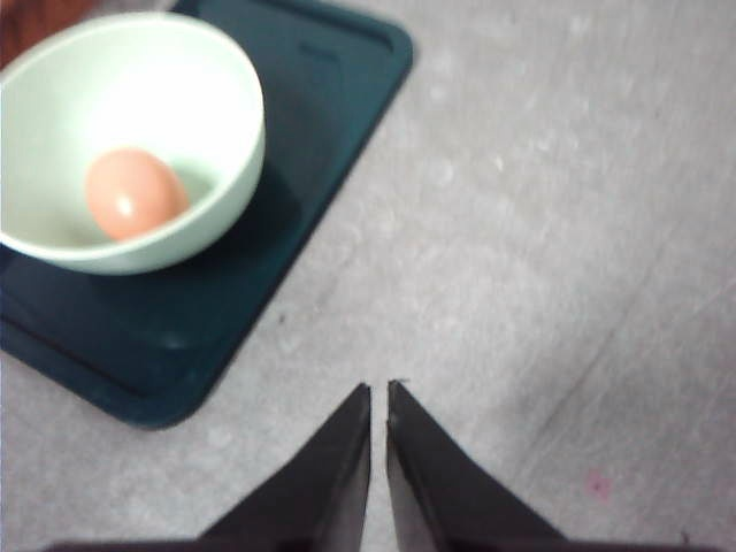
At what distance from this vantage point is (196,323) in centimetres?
25.1

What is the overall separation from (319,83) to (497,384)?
0.660ft

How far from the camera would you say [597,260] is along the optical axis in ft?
0.85

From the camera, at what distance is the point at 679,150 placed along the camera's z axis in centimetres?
28.5

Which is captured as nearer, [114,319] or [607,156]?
[114,319]

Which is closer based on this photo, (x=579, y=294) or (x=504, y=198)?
(x=579, y=294)

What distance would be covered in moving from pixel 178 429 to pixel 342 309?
9.1cm

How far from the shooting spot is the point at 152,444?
23.2 cm

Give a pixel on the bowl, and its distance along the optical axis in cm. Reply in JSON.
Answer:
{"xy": [224, 128], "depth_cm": 26.8}

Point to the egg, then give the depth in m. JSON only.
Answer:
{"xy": [136, 191], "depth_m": 0.233}

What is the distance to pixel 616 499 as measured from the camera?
8.47 inches

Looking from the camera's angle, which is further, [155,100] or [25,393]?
[155,100]

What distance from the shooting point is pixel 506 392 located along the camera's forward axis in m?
0.23

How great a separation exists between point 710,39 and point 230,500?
0.37 meters

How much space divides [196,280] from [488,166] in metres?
0.17

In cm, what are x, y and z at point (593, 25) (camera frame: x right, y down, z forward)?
(13.5, -15.5, 32.6)

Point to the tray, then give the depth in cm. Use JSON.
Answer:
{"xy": [335, 93], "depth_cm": 30.7}

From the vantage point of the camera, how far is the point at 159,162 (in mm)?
244

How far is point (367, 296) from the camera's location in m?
0.26

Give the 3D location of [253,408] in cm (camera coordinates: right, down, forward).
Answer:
(-5.7, 6.1, 23.7)
